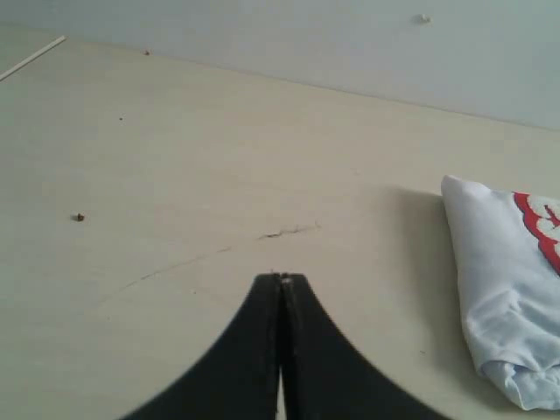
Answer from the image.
From the lens, the point at <316, 155> is about 503 millimetres away.
The depth of the point at <333, 33> is 613 millimetres.
The point at <19, 40> lies at a distance from the point at <153, 54> of about 184 millimetres.
The depth at the point at <228, 258> is 351 millimetres.
From where the picture was taken, the point at <518, 354> is about 288 millimetres away.
The point at <333, 33> and the point at <316, 155> are 214 millimetres apart.
Taking depth into account, the point at <346, 275> and the point at <518, 354> are 129 millimetres apart.
Relative to the camera, the point at <153, 54> sits at a depth of 660 millimetres.
